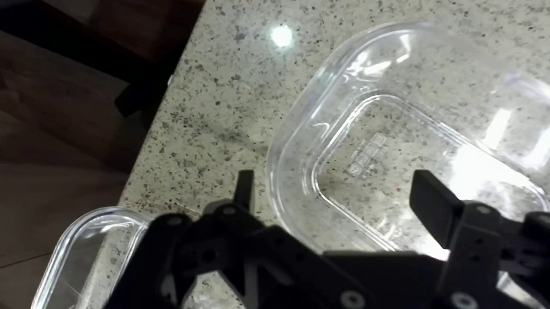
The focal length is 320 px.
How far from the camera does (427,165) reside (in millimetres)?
228

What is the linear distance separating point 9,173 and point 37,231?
0.986 ft

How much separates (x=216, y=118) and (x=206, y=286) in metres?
0.14

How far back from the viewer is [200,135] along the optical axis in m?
0.26

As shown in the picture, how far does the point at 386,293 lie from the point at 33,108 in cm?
159.4

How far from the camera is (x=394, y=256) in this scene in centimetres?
9.8

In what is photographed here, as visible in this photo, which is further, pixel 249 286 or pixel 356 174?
pixel 356 174

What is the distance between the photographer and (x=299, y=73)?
0.25 meters

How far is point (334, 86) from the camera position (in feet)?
0.80

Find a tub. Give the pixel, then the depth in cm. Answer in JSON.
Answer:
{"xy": [297, 171], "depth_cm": 24.4}

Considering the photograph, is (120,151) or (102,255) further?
(120,151)

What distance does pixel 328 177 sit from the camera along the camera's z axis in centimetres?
23.9

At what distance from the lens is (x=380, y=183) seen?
0.763ft

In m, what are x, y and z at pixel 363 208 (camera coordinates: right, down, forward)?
(0.064, 0.040, 0.234)

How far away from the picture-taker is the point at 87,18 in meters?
1.29

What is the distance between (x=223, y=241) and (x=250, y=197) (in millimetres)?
30

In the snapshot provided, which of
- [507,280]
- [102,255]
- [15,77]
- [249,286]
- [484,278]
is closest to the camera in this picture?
[484,278]

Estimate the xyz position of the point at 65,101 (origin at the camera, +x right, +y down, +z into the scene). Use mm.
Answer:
(-844, -213, 1261)
